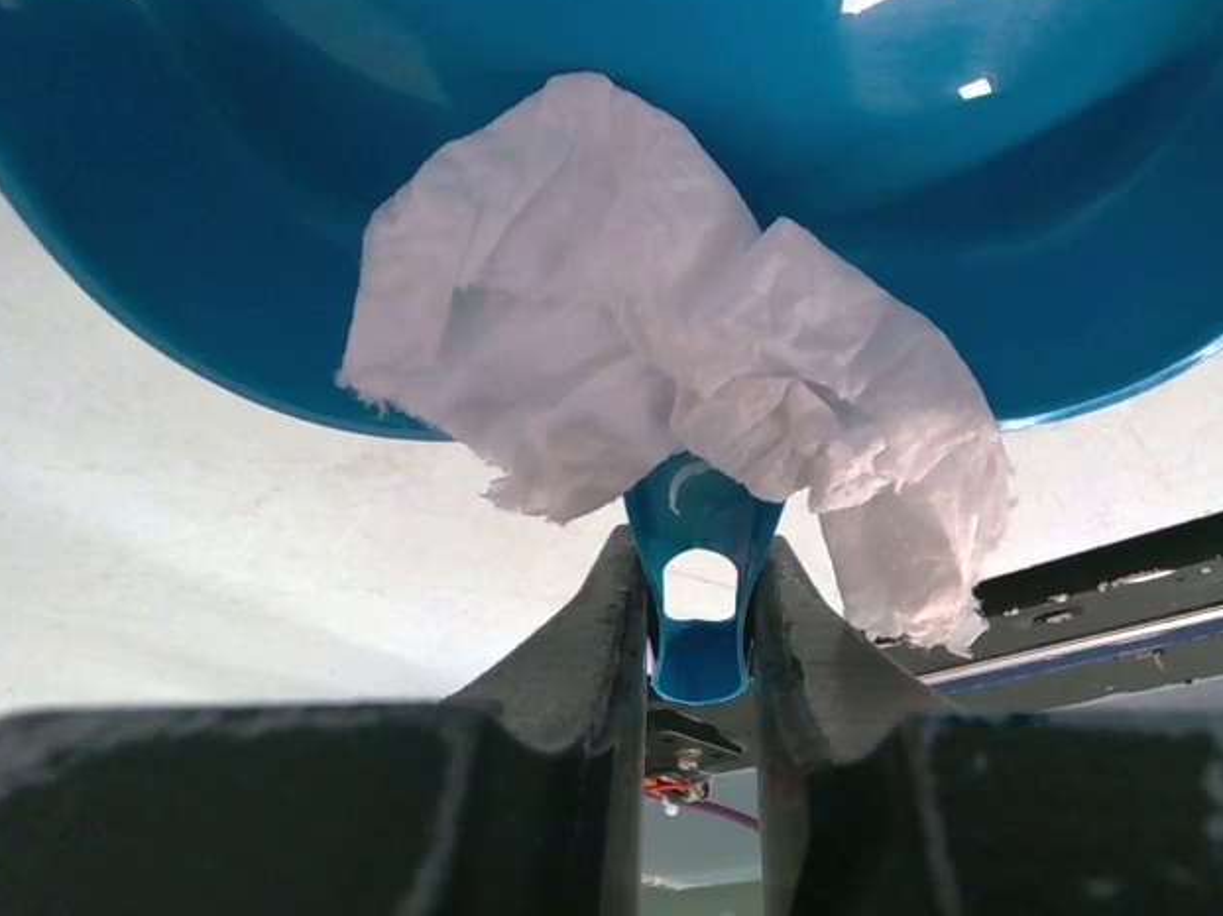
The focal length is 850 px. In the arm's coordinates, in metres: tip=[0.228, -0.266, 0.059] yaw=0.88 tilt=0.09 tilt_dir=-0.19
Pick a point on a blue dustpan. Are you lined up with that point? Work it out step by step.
Blue dustpan: at (1086, 148)
Spot straight below the gripper: (705, 339)
Offset right in the picture ≈ 0.061 m
Offset up in the picture ≈ 0.050 m
Picture right, in the arm's axes = (cos(yaw), sin(yaw)) = (cos(0.88), sin(0.88)) = (0.637, 0.771)
Picture up, in the arm's axes = (-sin(yaw), cos(yaw)) = (-0.771, 0.637)
Move = offset right × picture right + offset up × picture up = 0.061 × (0.637, 0.771) + 0.050 × (-0.771, 0.637) = (0.000, 0.079) m
Goal = tip + move = (0.228, -0.266) + (0.000, 0.079) = (0.228, -0.187) m
Distance to move = √(0.000² + 0.079²) = 0.079 m
Lined up (within 0.02 m)? 0.079 ≥ 0.02, so no
